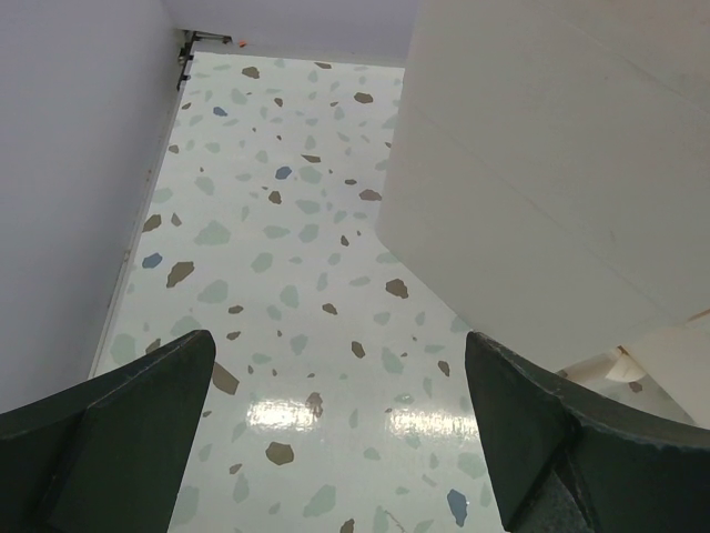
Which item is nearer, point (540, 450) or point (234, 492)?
point (540, 450)

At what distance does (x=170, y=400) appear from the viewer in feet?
0.373

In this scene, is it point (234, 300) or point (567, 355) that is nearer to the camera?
point (567, 355)

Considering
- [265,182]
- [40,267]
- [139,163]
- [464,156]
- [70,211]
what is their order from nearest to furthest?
[464,156], [40,267], [70,211], [265,182], [139,163]

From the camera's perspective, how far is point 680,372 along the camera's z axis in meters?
0.220

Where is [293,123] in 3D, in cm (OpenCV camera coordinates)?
(-6.5, -13.8, 40.7)

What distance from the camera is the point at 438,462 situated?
0.966 ft

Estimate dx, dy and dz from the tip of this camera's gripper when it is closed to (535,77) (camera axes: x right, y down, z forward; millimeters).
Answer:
(73, -97, 12)

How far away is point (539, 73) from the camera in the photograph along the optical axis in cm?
15.8

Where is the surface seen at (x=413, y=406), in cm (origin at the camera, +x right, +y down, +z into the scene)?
(3.6, 9.8, 30.9)

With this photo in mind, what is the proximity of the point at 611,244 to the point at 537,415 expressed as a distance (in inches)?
4.93

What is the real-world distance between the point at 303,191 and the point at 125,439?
0.303 metres

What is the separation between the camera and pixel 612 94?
0.144 meters

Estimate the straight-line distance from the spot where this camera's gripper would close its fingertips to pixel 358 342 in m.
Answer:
0.180

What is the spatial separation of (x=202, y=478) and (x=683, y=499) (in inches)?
11.49

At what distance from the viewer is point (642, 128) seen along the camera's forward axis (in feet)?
0.470

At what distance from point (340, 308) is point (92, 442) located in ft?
0.845

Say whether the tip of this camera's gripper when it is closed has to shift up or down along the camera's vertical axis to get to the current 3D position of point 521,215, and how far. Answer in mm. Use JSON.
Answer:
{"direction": "up", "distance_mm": 51}

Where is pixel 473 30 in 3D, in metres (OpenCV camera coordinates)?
(0.044, -0.094, 0.168)

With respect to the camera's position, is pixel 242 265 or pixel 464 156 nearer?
pixel 464 156

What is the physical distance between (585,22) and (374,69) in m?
0.339

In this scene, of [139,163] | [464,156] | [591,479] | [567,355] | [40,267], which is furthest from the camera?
[139,163]

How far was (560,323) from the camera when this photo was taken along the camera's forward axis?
25.1 cm

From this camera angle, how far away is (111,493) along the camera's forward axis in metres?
0.087

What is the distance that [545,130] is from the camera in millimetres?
172

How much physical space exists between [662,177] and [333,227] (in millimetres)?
251

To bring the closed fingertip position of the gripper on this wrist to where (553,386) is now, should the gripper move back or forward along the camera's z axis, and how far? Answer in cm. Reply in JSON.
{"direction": "back", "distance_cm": 5.3}
